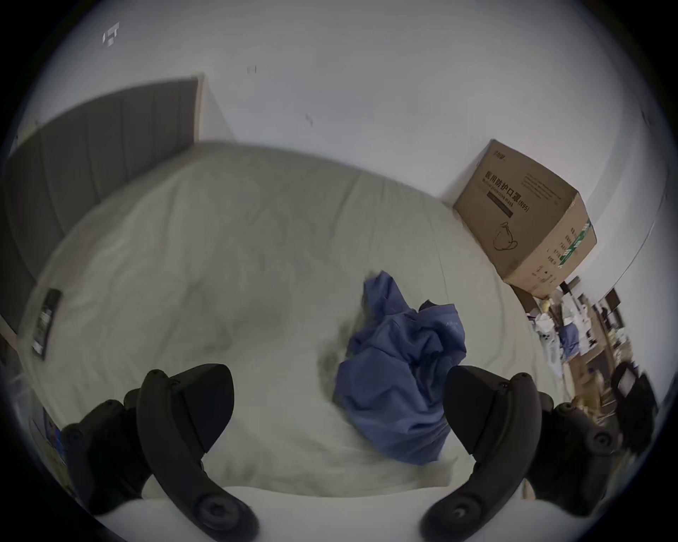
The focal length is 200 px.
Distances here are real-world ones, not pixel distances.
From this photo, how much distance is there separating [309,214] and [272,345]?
1.108ft

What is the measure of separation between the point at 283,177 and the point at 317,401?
0.618 m

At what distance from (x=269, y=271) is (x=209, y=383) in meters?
0.278

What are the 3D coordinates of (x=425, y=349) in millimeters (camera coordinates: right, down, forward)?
(104, 93, 217)

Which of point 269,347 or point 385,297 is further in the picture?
point 385,297

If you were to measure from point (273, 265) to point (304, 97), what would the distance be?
0.839m

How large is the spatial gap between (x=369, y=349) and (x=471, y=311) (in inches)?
14.44

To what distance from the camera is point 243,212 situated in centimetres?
41.3

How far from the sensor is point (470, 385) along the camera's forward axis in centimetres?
6.3

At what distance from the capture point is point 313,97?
67.2cm

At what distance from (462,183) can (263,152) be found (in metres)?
1.059

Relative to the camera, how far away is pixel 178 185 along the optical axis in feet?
1.365

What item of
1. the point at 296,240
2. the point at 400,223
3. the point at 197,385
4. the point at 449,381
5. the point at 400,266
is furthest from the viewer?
the point at 400,223

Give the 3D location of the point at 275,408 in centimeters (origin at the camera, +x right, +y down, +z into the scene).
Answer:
(-7.7, 16.5, 19.8)

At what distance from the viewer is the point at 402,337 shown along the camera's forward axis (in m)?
0.228

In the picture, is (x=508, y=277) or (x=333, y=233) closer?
(x=333, y=233)

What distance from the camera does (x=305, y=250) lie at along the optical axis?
15.47 inches

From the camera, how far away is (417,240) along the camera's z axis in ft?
1.866

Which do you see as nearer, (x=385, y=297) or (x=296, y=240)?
(x=385, y=297)

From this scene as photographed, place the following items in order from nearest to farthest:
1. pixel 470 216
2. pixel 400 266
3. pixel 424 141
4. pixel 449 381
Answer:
pixel 449 381 < pixel 400 266 < pixel 424 141 < pixel 470 216

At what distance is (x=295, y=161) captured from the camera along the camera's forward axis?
0.722 metres

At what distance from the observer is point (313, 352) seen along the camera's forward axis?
0.264m

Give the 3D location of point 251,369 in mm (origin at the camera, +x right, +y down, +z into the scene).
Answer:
(-112, 124, 220)
